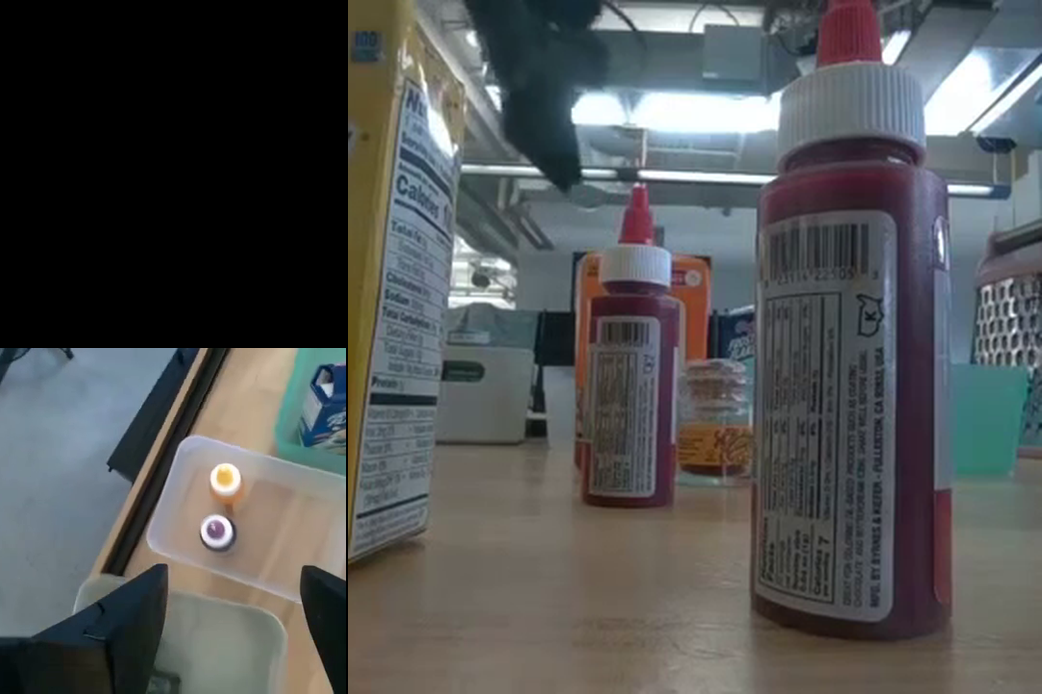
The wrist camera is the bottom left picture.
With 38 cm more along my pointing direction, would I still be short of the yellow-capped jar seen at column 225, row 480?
No

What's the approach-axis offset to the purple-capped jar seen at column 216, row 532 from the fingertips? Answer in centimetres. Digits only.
15.0

